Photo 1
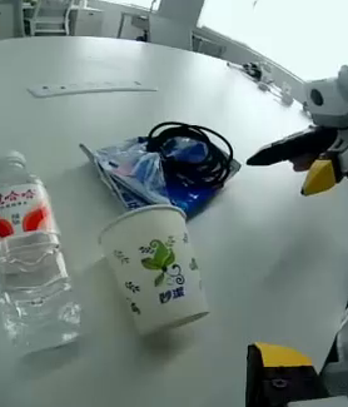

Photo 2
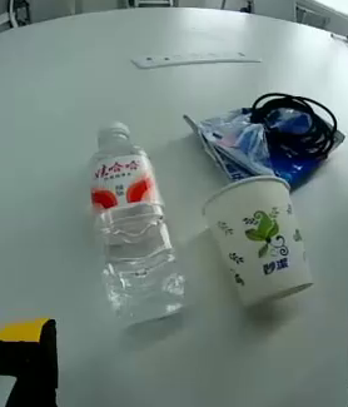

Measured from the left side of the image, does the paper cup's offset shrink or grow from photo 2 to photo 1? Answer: shrink
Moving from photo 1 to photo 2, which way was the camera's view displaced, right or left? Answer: left
